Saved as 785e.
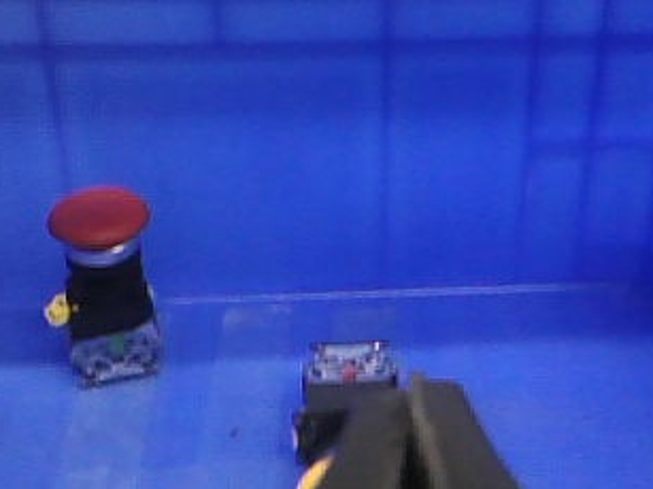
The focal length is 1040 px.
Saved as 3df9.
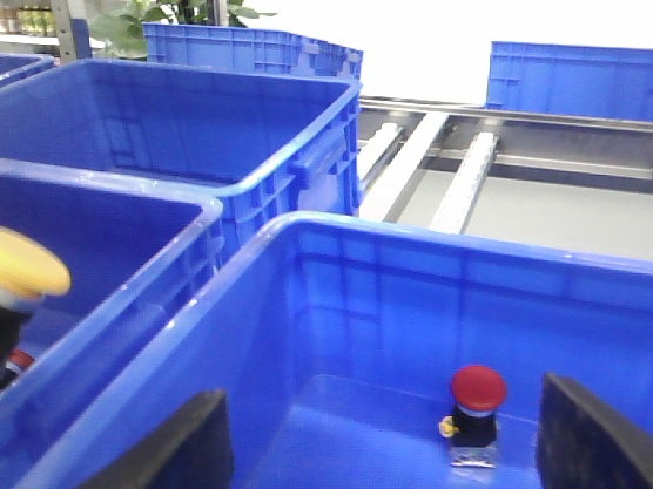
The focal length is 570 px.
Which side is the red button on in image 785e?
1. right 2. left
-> 2
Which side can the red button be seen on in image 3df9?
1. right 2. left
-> 1
